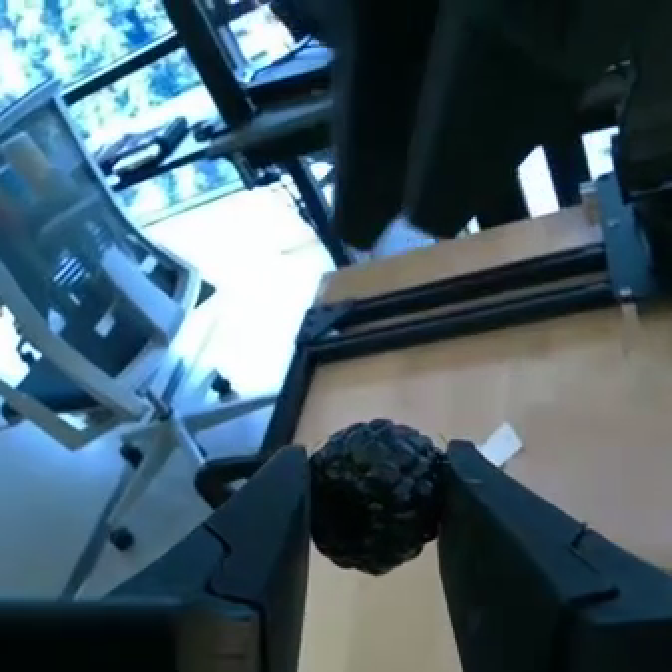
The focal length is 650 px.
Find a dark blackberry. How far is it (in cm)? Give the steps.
Position in the image: (375, 495)
Endpoints: (376, 419), (376, 575)
Size in pixels = 575 - 419 = 156 px
True size: about 2.5 cm
Depth = focal length * true size / size in pixels = 650 * 2.5 / 156 = 10.4 cm
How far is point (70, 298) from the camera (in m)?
1.504
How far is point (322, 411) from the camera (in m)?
0.632
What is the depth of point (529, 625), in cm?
6.8
